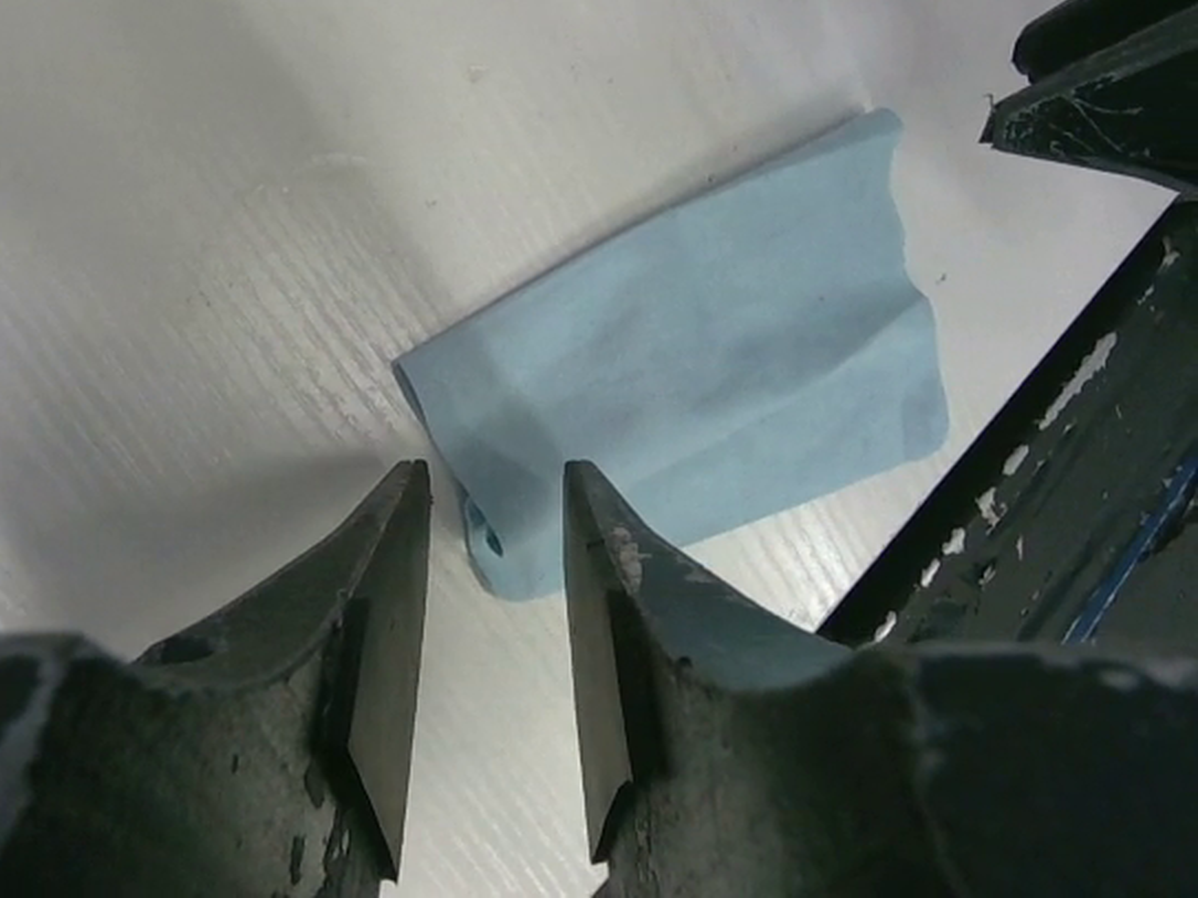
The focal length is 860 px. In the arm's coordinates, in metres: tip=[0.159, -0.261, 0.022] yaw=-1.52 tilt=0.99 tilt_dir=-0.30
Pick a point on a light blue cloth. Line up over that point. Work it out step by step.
Light blue cloth: pixel (735, 356)
Going straight down, the gripper lands at: (460, 471)
Offset right in the picture ≈ 0.067 m
Offset up in the picture ≈ 0.022 m
Picture right, in the arm's axes = (cos(yaw), sin(yaw)) = (cos(-1.52), sin(-1.52)) = (0.051, -0.999)
Picture up, in the arm's axes = (-sin(yaw), cos(yaw)) = (0.999, 0.051)
Move = offset right · picture right + offset up · picture up = 0.067 · (0.051, -0.999) + 0.022 · (0.999, 0.051) = (0.025, -0.066) m
New position = tip + move = (0.159, -0.261) + (0.025, -0.066) = (0.184, -0.327) m
Distance to move = √(0.025² + (-0.066)²) = 0.071 m
Lined up to begin with (within 0.02 m)? 0.071 ≥ 0.02, so no
